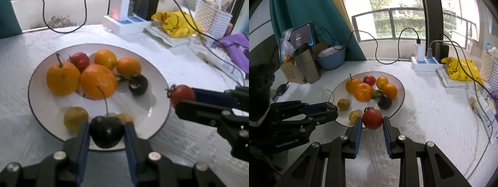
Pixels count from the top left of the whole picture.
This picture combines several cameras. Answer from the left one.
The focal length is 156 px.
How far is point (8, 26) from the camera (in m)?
0.27
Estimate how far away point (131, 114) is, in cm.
18.9
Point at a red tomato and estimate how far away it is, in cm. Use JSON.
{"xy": [81, 61], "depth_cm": 21.3}
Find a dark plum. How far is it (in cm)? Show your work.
Position in the image: (138, 84)
Edges: (135, 74), (141, 95)
Size in the image = sqrt((141 - 135)^2 + (95 - 74)^2) = 22 px
Actual size: about 2.8 cm
Depth = focal length * actual size / size in the image = 156 * 2.8 / 22 = 19.9 cm
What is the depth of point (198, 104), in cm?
11.5
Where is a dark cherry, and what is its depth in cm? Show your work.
Position in the image: (107, 131)
Edges: (103, 115), (110, 147)
Size in the image = sqrt((110 - 103)^2 + (147 - 115)^2) = 33 px
Actual size: about 2.4 cm
Depth = focal length * actual size / size in the image = 156 * 2.4 / 33 = 11.3 cm
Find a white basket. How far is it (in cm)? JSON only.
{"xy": [212, 21], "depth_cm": 34.7}
